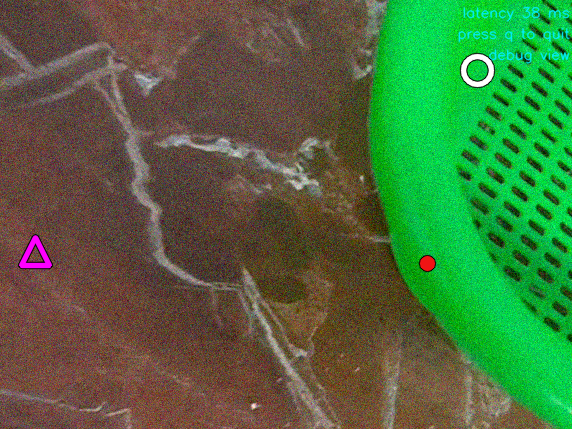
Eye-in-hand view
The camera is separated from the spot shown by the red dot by 0.115 m.
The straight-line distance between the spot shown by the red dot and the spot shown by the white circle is 0.143 m.
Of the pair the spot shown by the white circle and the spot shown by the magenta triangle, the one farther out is the spot shown by the white circle.
